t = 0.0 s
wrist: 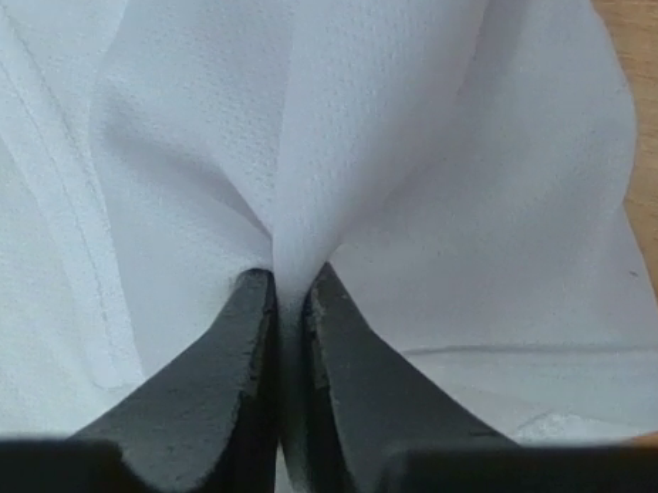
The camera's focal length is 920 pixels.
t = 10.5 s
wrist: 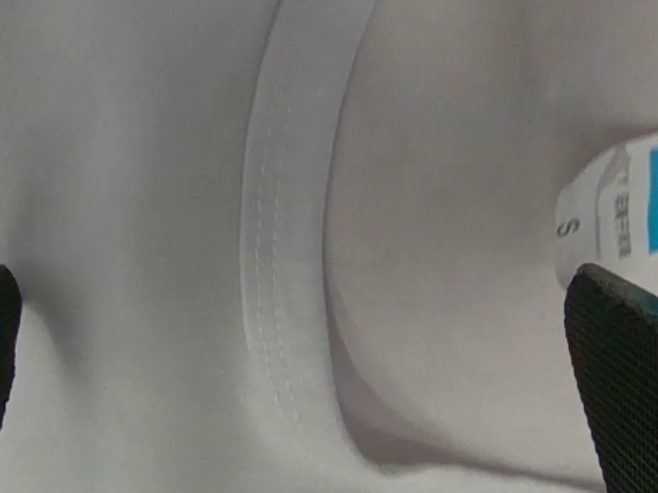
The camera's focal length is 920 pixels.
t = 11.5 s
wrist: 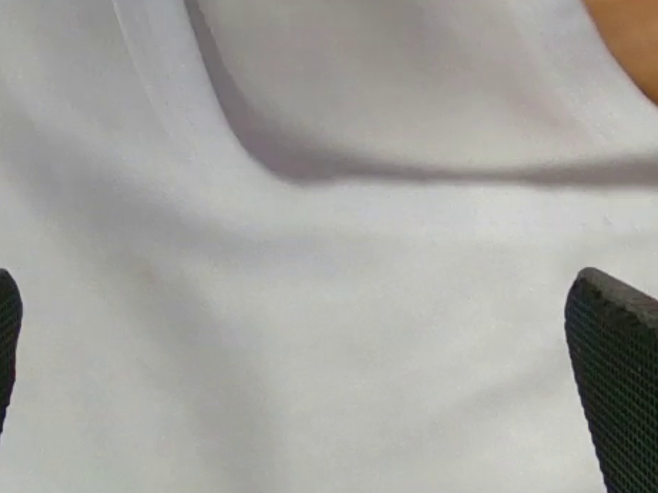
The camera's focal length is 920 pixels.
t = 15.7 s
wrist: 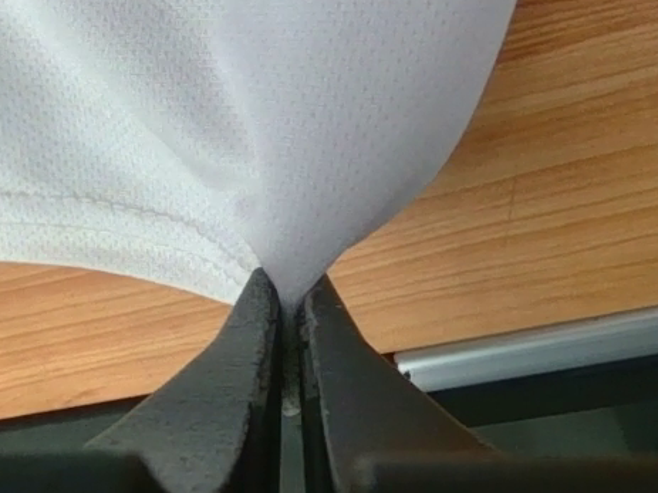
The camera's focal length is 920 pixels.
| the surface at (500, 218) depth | 168 mm |
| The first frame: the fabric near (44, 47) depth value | 203 mm |
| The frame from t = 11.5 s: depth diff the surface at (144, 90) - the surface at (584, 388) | 51 mm |
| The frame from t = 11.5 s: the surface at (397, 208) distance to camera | 217 mm |
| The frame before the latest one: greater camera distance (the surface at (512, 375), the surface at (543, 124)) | The surface at (512, 375) |
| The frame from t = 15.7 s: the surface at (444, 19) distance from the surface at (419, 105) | 15 mm |
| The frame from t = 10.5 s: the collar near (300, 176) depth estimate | 147 mm |
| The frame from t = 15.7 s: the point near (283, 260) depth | 149 mm |
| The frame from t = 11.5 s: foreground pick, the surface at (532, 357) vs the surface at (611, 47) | The surface at (611, 47) |
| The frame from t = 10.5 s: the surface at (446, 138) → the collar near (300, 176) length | 24 mm |
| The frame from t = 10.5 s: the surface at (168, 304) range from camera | 162 mm |
